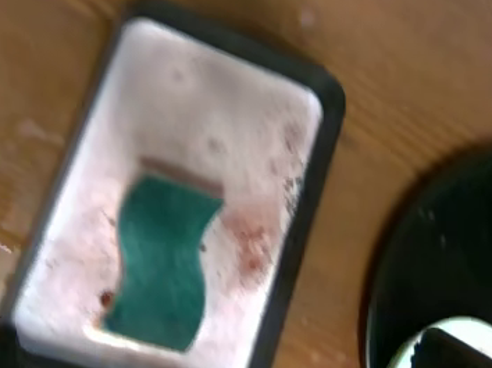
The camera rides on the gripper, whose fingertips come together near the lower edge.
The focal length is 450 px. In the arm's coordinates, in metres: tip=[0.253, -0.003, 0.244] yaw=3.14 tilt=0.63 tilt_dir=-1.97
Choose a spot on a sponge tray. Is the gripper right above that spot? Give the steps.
Sponge tray: at (186, 93)
Going straight down, the gripper lands at: (126, 275)
Error right in the image ≈ 0.041 m
Error up in the image ≈ 0.137 m
Image right, in the arm's axes = (cos(yaw), sin(yaw)) = (cos(3.14), sin(3.14)) = (-1.000, 0.002)
Image up, in the arm's axes = (-sin(yaw), cos(yaw)) = (-0.002, -1.000)
Move = error right * image right + error up * image up = 0.041 * (-1.000, 0.002) + 0.137 * (-0.002, -1.000) = (-0.041, -0.137) m
Goal = tip + move = (0.253, -0.003) + (-0.041, -0.137) = (0.212, -0.140) m
Distance to move = sqrt((-0.041)^2 + (-0.137)^2) = 0.143 m
Lined up (within 0.02 m)? 0.143 >= 0.02, so no
